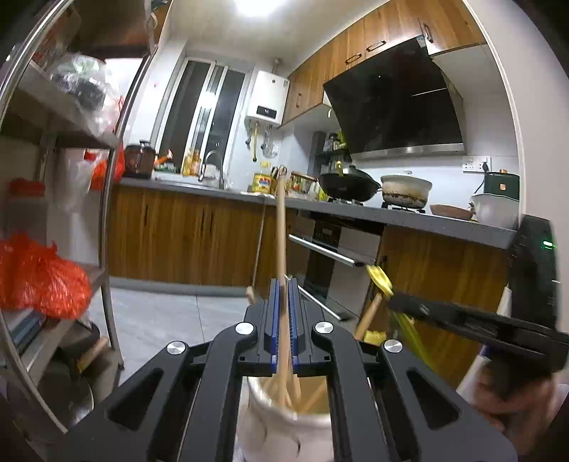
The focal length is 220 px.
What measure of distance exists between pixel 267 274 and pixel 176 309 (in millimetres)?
666

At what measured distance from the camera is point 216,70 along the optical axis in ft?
5.990

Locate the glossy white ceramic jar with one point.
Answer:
(285, 423)

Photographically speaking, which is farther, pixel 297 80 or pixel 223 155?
pixel 223 155

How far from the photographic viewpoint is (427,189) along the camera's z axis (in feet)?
2.548

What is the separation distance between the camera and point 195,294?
58.80 inches

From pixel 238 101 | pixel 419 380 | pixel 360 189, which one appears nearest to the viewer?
pixel 419 380

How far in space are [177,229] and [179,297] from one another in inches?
19.63

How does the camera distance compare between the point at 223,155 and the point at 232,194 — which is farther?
the point at 223,155

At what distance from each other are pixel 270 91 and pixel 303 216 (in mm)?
1502

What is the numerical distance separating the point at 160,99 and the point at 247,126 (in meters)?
0.905

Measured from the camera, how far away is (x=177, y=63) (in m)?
1.504

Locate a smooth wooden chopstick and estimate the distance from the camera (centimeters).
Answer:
(281,241), 15.5 centimeters

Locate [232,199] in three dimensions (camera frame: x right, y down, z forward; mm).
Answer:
(-344, -236, 1493)

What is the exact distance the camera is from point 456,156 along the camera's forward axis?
819mm

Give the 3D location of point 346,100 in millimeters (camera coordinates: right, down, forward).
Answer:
(435, -894, 1224)

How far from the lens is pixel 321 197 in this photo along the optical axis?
5.638 feet

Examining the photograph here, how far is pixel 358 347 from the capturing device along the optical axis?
6.7cm

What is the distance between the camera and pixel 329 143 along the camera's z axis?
1.723 meters
